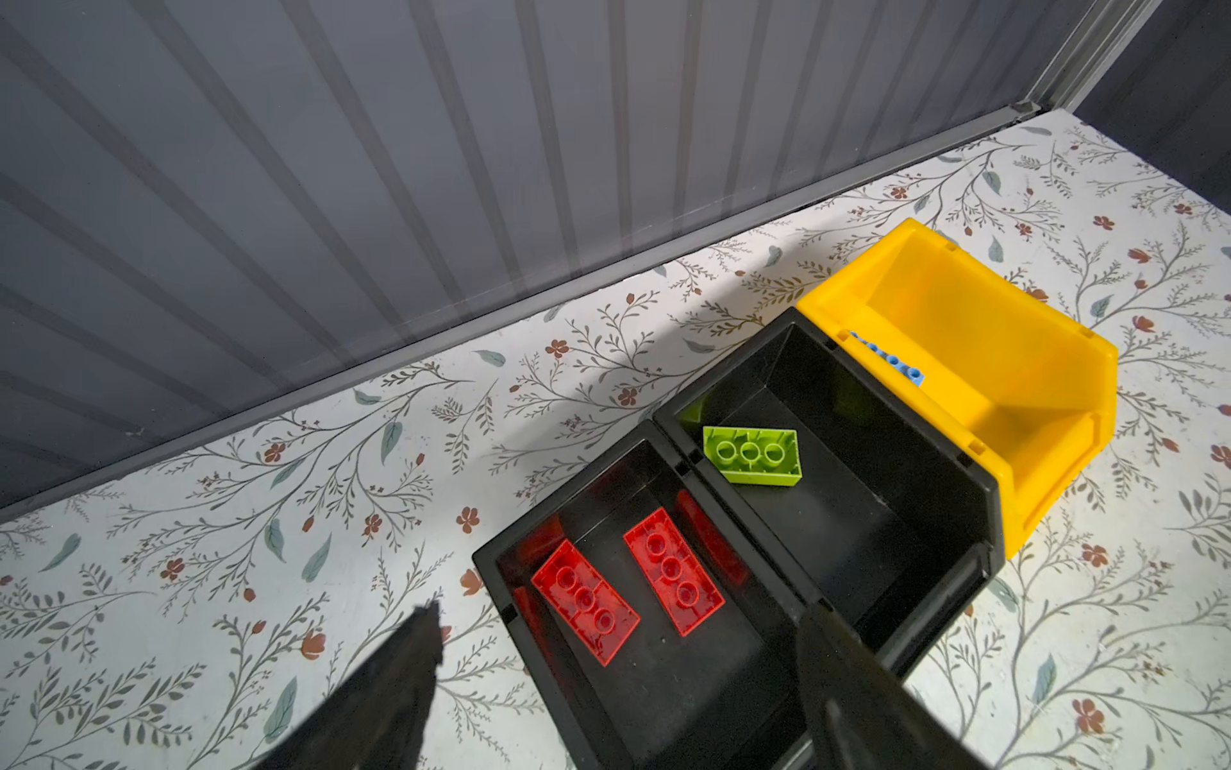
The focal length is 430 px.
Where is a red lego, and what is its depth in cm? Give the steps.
Location: (690, 597)
Opposite edges: (651, 585), (696, 557)
Size in pixels = √((696 - 651)² + (585 - 557)²) = 53 px
Real size ≈ 3.2 cm
Distance = focal length · real size / size in pixels = 430 · 3.2 / 53 = 26.0 cm
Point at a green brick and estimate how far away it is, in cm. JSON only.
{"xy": [754, 455], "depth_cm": 29.9}
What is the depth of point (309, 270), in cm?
31.7
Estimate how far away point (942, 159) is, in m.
0.45
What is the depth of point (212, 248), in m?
0.28
